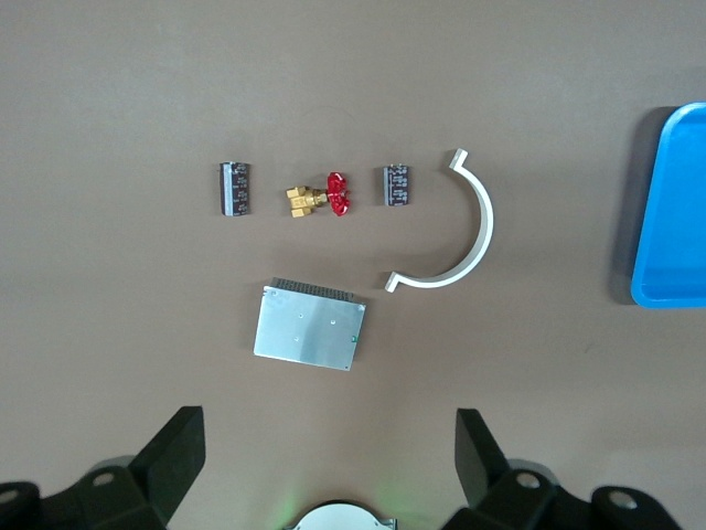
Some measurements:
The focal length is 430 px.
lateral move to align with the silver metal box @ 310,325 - left: 49 mm
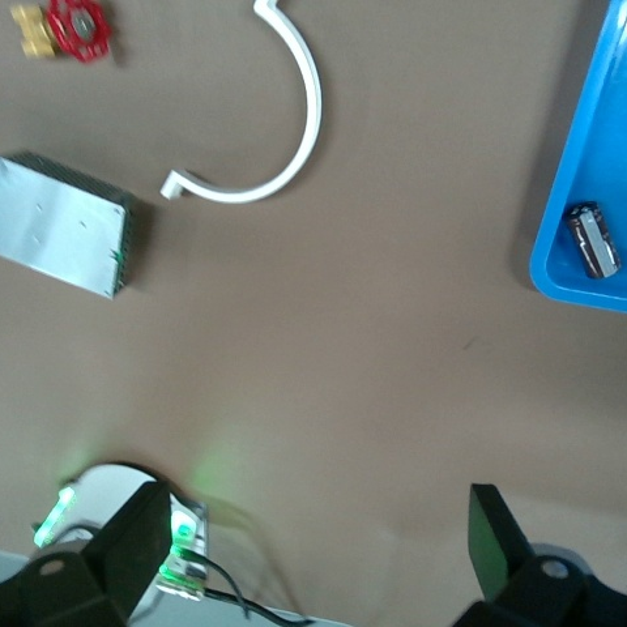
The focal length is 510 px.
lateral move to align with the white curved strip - left: 140 mm
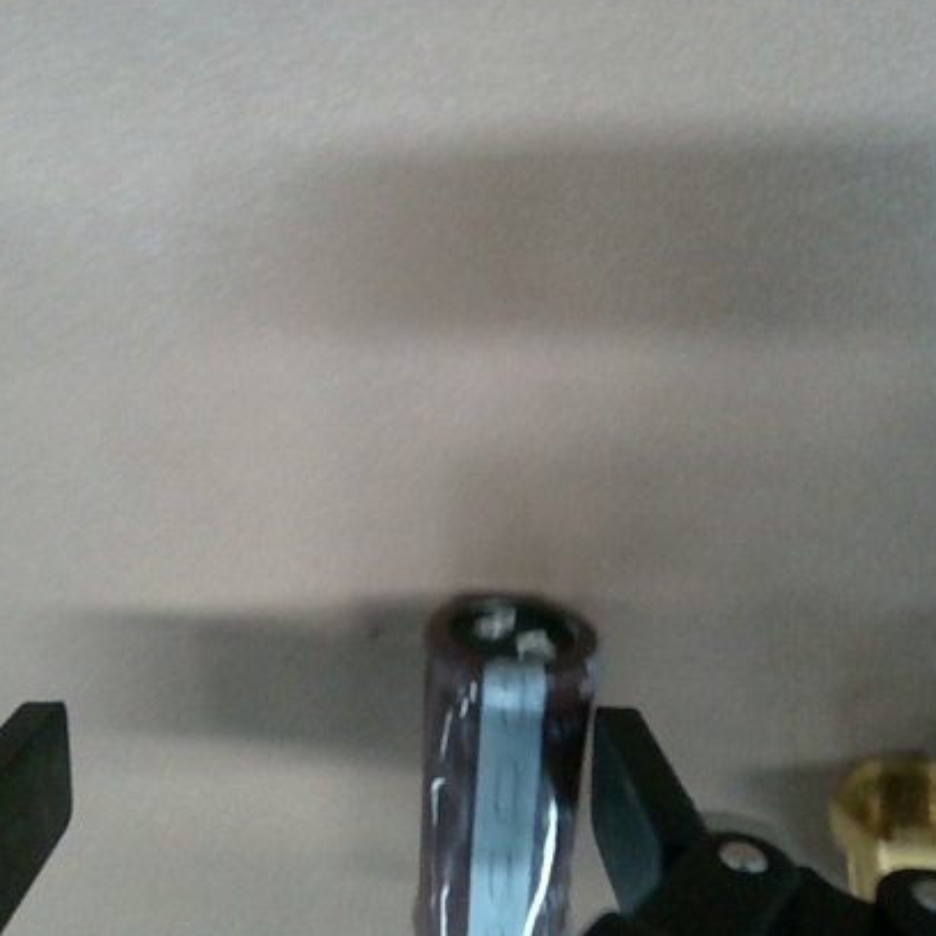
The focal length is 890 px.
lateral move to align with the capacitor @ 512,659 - right: 30 mm
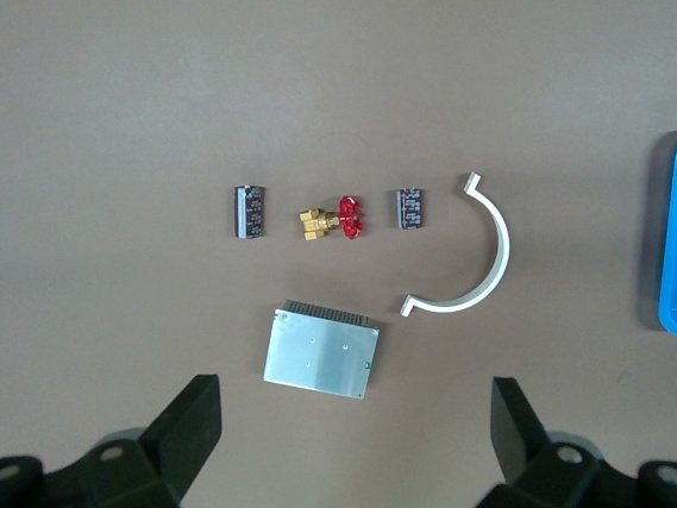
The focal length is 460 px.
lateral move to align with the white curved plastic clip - right: 133 mm
